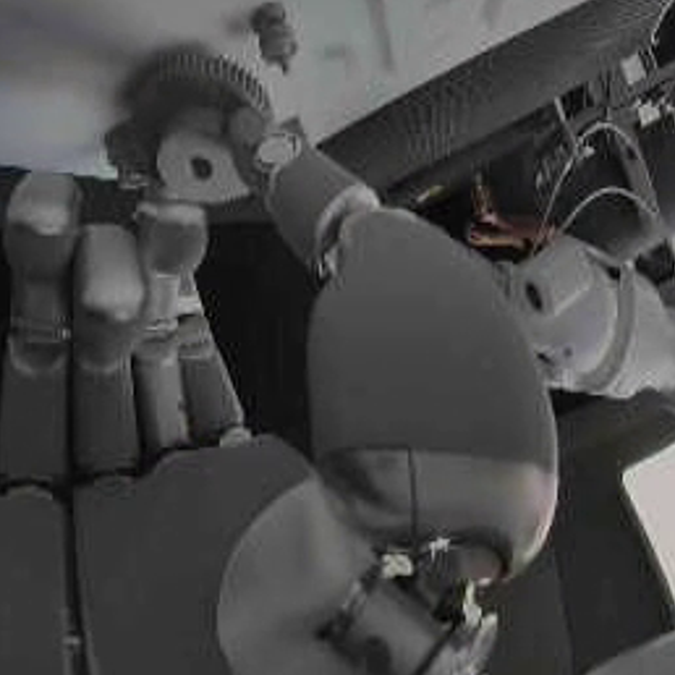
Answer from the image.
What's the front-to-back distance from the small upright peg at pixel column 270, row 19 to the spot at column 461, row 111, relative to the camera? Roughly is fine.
~25 cm.
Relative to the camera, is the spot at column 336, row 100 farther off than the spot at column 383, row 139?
No.
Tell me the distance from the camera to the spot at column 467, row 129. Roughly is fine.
~45 cm.
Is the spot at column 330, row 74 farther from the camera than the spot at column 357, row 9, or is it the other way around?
The spot at column 330, row 74.
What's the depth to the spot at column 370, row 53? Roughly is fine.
~16 cm.
